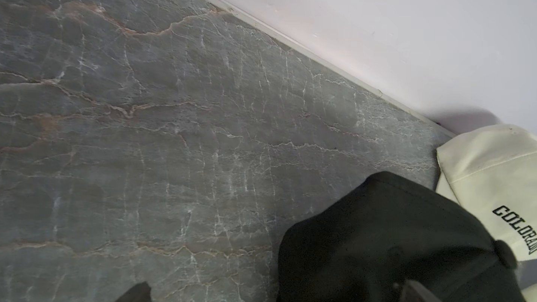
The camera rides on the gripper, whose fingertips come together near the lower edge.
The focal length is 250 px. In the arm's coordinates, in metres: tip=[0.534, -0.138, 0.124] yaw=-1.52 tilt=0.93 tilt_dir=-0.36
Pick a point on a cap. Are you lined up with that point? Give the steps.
Cap: pixel (505, 177)
Going straight down, the gripper lands at: (201, 277)
Offset right in the picture: about 0.339 m
Offset up in the picture: about 0.096 m
Picture right, in the arm's axes = (cos(yaw), sin(yaw)) = (cos(-1.52), sin(-1.52)) = (0.051, -0.999)
Picture up, in the arm's axes = (-sin(yaw), cos(yaw)) = (0.999, 0.051)
Move = offset right * picture right + offset up * picture up = 0.339 * (0.051, -0.999) + 0.096 * (0.999, 0.051) = (0.113, -0.334) m
Goal = tip + move = (0.534, -0.138) + (0.113, -0.334) = (0.647, -0.472) m
Distance to move = sqrt(0.113^2 + (-0.334)^2) = 0.353 m
Lined up (within 0.02 m)? 0.353 >= 0.02, so no
